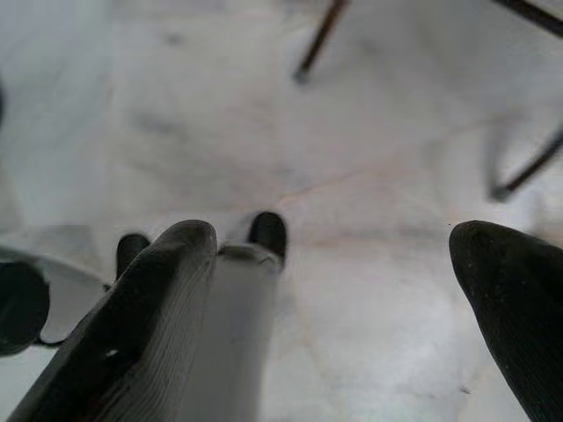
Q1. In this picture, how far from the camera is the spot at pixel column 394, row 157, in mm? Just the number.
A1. 623

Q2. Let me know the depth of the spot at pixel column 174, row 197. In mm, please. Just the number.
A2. 660

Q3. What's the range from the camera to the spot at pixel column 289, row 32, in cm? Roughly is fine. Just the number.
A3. 63

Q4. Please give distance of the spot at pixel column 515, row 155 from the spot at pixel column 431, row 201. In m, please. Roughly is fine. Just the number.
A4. 0.16

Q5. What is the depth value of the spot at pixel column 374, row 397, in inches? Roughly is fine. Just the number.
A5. 25

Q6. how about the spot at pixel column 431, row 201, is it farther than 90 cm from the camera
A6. No

